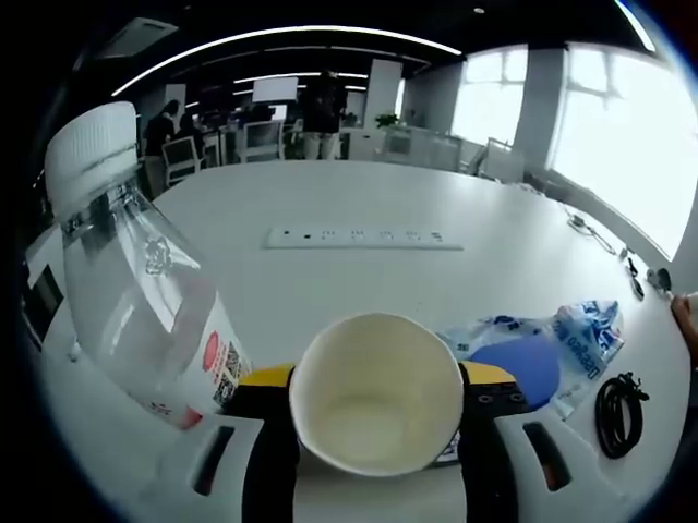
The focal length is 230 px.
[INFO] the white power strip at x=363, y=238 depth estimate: 33 cm.
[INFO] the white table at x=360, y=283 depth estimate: 25 cm.
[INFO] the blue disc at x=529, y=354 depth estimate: 17 cm.
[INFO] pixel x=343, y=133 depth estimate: 250 cm.
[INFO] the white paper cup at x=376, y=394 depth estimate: 9 cm.
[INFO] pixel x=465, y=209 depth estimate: 49 cm.
